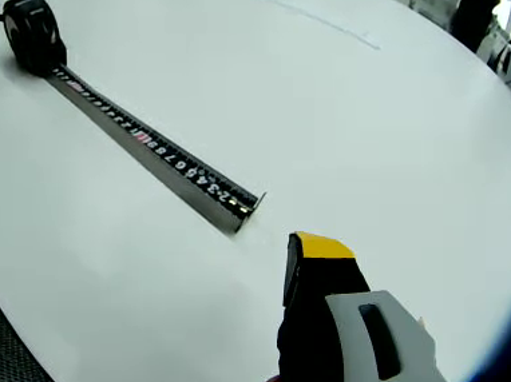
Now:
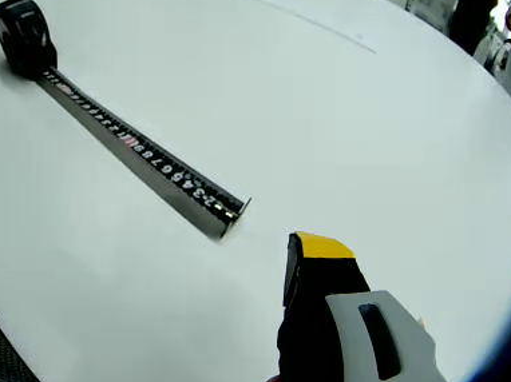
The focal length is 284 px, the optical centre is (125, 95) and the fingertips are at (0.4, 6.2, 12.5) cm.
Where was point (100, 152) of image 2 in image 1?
[112, 149]
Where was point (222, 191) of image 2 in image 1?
[236, 186]
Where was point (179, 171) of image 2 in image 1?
[193, 167]
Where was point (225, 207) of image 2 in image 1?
[240, 202]
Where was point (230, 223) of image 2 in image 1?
[245, 218]
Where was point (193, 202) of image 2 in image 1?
[207, 197]
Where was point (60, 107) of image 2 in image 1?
[71, 104]
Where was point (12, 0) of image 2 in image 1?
out of view
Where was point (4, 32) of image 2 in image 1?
[13, 29]
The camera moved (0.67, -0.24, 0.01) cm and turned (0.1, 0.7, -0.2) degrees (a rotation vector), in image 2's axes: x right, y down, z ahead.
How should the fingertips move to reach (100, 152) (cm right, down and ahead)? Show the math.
Match in image 1: (112, 149)
Lens distortion: small
With the camera's turn undone = (112, 149) rotated by (-0.1, -0.7, 0.2) degrees = (108, 149)
Shift in x = 108 - 100 = 8 px, too small to triangulate
Depth by eye: about 21.9 cm
Right of the camera = (x - centre x) * depth / focal length = (100 - 125) * 21.9 / 284 = -1.9 cm
Down from the camera = (y - centre y) * depth / focal length = (152 - 95) * 21.9 / 284 = 4.4 cm
Offset = (right, down, depth) - fingertips = (-1.9, 4.4, 21.9) - (0.4, 6.2, 12.5) = (-2.3, -1.8, 9.4) cm
Between the fingers? no
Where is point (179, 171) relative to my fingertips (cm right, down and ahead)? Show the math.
Match in image 1: (193, 167)
Lens distortion: small
With the camera's turn undone = (193, 167) rotated by (-0.1, -0.7, 0.2) degrees = (189, 168)
Shift in x = 189 - 179 = 10 px
Pixels from centre = 189 - 125 = 64 px
Depth = (focal length * move right - pixels from centre * move ahead) / shift = (284 * 0.67 - 64 * 0.01) / 10 = (190.28 - 0.64) / 10 = 189.64 / 10 = 19.0 cm
Right of the camera: about 3.8 cm
Down from the camera: about 5.3 cm
Offset = (right, down, depth) - fingertips = (3.8, 5.3, 19.0) - (0.4, 6.2, 12.5) = (3.4, -0.9, 6.5) cm
Between the fingers? no
